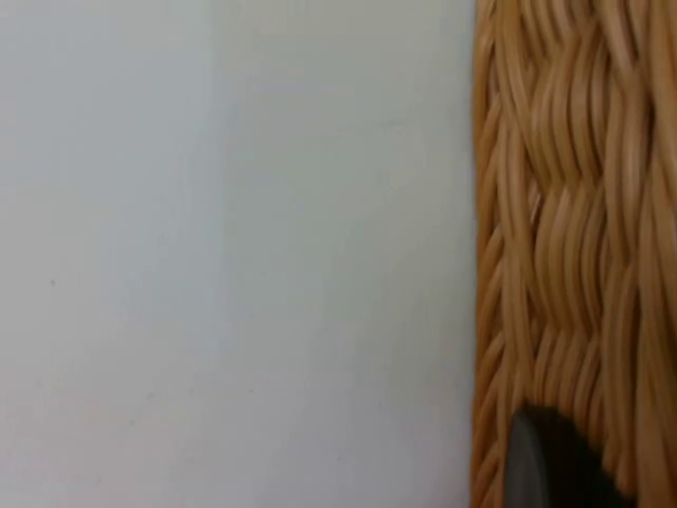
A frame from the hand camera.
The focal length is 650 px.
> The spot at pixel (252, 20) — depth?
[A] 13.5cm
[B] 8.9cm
A
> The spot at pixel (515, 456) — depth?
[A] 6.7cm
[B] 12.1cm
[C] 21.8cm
B
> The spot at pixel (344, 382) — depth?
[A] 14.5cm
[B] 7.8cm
A
